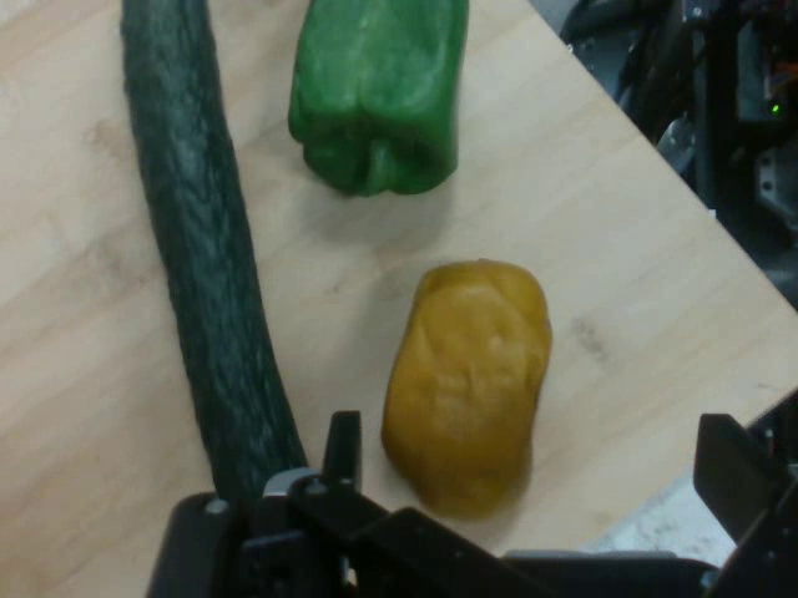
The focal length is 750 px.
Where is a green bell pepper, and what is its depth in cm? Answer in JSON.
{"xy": [379, 87], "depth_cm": 27.8}
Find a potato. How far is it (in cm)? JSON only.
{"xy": [468, 381], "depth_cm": 26.2}
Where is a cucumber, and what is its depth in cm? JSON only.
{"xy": [206, 274], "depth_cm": 28.9}
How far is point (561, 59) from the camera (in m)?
0.350
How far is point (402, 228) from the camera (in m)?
0.335
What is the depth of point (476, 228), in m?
0.333
